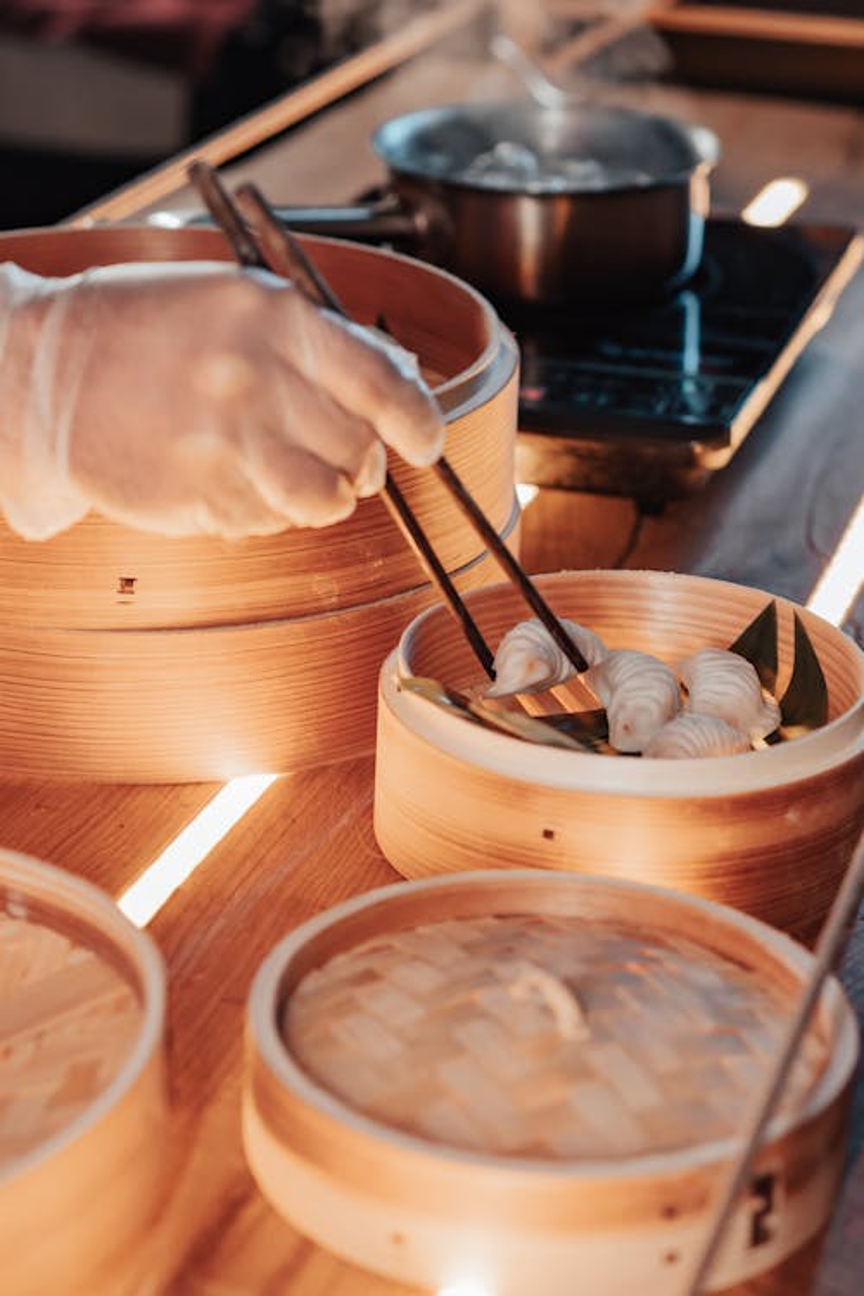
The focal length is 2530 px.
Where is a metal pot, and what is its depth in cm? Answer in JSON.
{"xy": [540, 199], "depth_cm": 139.0}
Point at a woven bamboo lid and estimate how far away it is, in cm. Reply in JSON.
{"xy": [543, 1037], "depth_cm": 78.9}
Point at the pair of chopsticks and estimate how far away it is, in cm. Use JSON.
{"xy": [298, 265], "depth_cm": 87.3}
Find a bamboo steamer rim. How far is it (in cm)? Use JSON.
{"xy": [522, 1165], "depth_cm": 74.1}
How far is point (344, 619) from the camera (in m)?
1.02
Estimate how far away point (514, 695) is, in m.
0.96
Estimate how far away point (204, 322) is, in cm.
85.9
